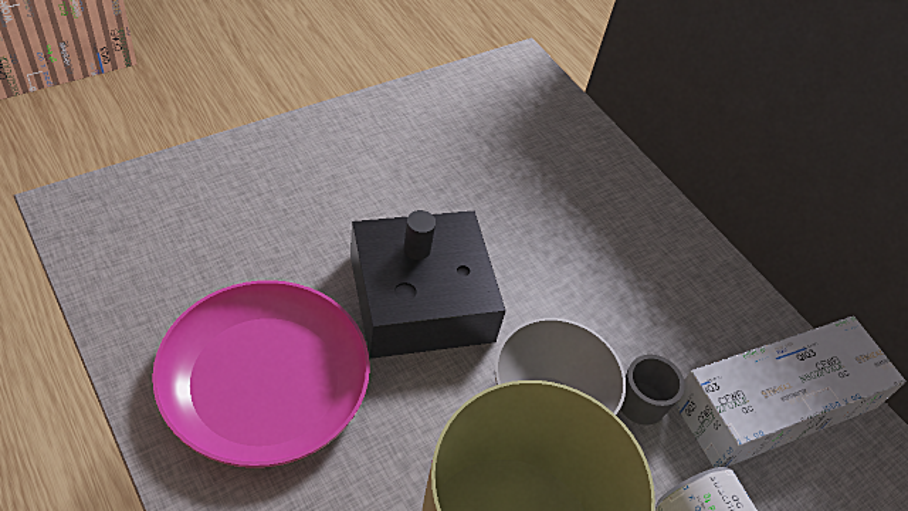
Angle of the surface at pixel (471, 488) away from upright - 90°
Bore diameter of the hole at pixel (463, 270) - 1.3 cm
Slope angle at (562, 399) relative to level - 90°
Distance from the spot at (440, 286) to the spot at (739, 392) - 29.1 cm
